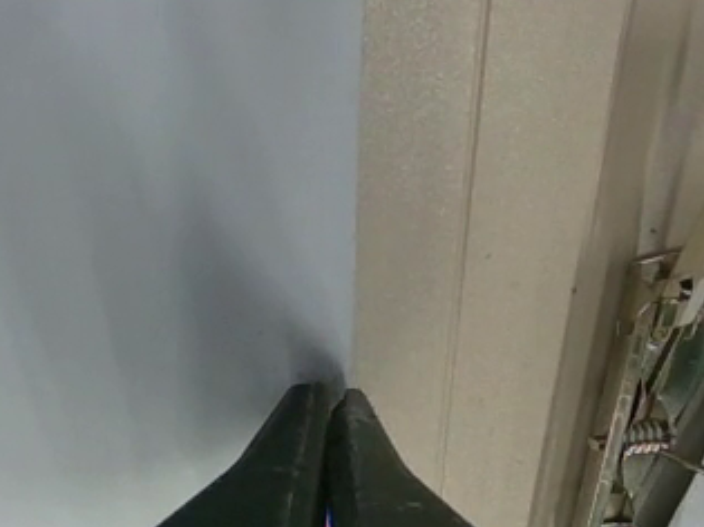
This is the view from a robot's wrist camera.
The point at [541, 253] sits 14.6cm from the camera.
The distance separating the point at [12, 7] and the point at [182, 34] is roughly 1.9cm.
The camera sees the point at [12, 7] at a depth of 10.6cm.
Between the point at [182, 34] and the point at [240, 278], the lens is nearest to the point at [182, 34].
